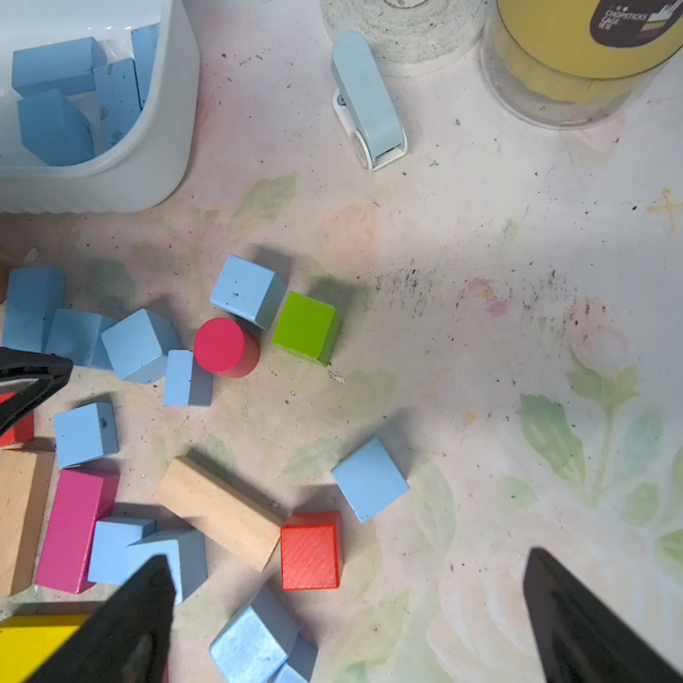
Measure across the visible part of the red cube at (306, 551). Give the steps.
Physical size ~ 3.2 cm
Opposite edges: (280, 552), (341, 550)
Size in pixels = sqrt((341 - 280)**2 + (552 - 550)**2) = 61 px
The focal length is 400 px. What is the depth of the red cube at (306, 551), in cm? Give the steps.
Distance from the camera = focal length * physical size / size in pixels = 400 * 3.2 / 61 = 21.0 cm
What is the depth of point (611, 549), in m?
0.222
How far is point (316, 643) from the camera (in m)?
0.225
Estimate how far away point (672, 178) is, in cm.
25.5
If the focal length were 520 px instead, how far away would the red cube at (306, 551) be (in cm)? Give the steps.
Distance from the camera = focal length * physical size / size in pixels = 520 * 3.2 / 61 = 27.3 cm
